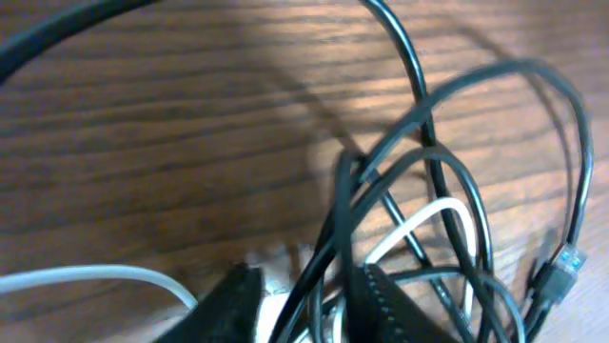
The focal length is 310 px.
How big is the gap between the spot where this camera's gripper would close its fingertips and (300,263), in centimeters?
1.5

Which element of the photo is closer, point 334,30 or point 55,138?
point 55,138

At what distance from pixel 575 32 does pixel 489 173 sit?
0.09m

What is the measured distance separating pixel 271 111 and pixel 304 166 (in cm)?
2.2

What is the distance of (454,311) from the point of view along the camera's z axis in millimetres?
136

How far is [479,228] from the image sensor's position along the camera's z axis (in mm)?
142

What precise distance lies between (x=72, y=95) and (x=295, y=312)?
0.09 metres

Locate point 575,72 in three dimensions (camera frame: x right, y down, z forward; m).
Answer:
(0.144, -0.053, 0.164)

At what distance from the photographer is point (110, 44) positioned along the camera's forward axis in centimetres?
8.2

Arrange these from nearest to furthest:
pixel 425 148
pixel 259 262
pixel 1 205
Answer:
1. pixel 1 205
2. pixel 259 262
3. pixel 425 148

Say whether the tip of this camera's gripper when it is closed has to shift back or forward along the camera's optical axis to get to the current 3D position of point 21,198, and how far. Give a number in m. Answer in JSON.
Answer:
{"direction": "back", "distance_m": 0.018}

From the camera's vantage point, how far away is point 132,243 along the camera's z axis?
0.290ft

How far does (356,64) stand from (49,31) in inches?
3.52

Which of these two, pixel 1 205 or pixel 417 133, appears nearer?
pixel 1 205

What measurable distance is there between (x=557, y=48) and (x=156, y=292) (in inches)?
8.23

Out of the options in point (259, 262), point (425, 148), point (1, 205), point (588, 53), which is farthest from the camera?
point (588, 53)

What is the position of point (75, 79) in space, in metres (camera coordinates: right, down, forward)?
(-0.060, -0.024, 0.080)

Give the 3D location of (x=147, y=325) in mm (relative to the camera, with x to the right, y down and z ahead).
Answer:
(-48, 46, 92)

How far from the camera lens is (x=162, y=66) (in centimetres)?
8.7

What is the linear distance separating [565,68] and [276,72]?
15.9cm

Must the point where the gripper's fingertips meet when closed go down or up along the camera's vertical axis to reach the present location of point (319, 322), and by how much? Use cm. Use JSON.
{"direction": "down", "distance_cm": 1.8}

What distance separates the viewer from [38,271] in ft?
0.26

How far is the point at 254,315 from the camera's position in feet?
0.32

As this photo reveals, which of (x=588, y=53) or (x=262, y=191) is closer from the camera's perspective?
(x=262, y=191)

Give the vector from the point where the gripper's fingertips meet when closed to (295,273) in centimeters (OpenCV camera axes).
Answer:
(-0.3, 0.2, 1.4)

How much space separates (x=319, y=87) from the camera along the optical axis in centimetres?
10.7

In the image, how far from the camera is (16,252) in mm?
78
